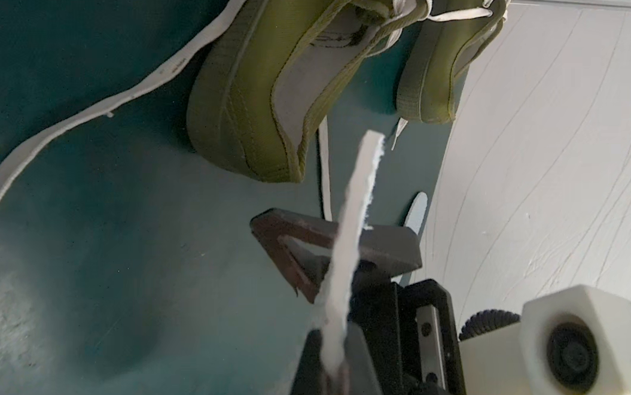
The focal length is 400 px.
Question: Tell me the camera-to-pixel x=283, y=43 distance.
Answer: 207 millimeters

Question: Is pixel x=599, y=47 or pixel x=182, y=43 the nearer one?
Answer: Pixel x=182, y=43

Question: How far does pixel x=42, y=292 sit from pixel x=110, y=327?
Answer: 46 millimeters

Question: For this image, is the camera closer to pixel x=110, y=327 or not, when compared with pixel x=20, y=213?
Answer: No

